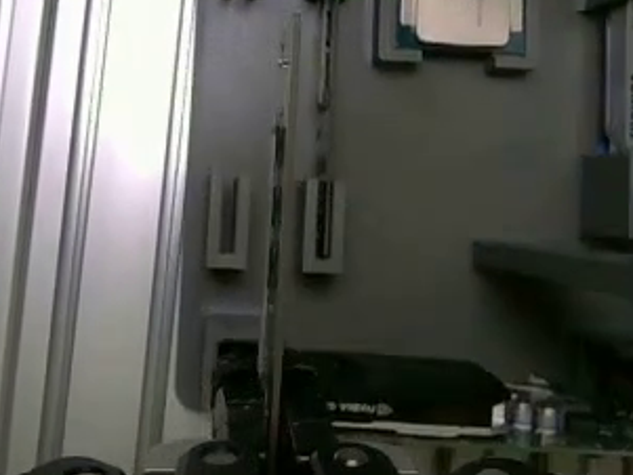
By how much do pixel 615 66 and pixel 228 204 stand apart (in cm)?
16.1

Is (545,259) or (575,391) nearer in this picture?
(545,259)

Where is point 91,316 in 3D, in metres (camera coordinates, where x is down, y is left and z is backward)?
(0.032, 0.090, -0.329)

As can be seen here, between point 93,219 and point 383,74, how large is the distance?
0.431 feet

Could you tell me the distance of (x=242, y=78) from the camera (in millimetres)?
328

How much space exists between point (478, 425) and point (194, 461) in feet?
0.58

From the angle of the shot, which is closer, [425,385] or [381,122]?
[425,385]

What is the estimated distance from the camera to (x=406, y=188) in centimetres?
33.9

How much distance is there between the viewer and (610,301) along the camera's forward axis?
35.2cm

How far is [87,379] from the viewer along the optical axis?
33.0 centimetres

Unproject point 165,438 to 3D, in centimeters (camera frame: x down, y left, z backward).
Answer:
(8.0, 6.1, -33.6)

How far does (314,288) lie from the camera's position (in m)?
0.33

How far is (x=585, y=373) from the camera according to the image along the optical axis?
34.4 cm

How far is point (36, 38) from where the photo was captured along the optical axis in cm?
32.1

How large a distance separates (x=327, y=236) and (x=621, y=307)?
0.12 m

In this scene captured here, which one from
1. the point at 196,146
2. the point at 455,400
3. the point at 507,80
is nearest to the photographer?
the point at 455,400

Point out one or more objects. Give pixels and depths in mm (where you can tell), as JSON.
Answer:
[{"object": "upright green expansion card", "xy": [474, 402], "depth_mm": 275}, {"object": "ram", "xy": [280, 160]}]

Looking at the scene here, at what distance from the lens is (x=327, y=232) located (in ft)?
1.03
